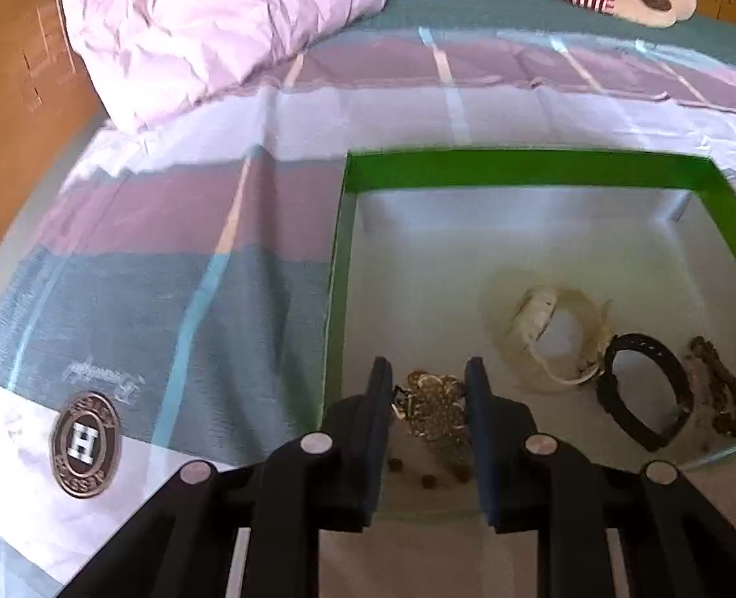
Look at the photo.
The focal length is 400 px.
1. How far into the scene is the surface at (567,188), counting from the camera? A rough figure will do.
The camera is 25 centimetres from the surface at (567,188).
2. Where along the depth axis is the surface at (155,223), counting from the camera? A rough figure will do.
34 centimetres or so.
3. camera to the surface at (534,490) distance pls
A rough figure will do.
Roughly 7 centimetres.
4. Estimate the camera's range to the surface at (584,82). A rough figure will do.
Maybe 41 centimetres.
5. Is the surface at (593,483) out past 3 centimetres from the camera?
Yes.
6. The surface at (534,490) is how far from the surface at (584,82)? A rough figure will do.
They're about 53 centimetres apart.
